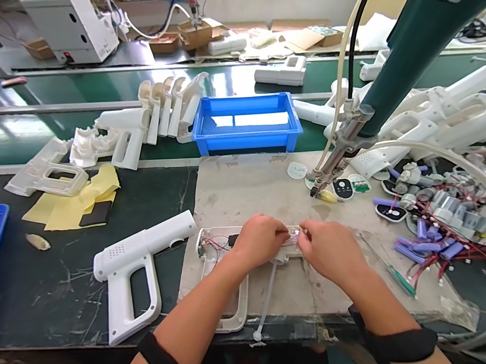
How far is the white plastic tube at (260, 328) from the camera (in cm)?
35.7
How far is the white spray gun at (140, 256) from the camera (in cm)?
40.6
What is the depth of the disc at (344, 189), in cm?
51.7
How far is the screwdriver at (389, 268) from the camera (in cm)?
40.1
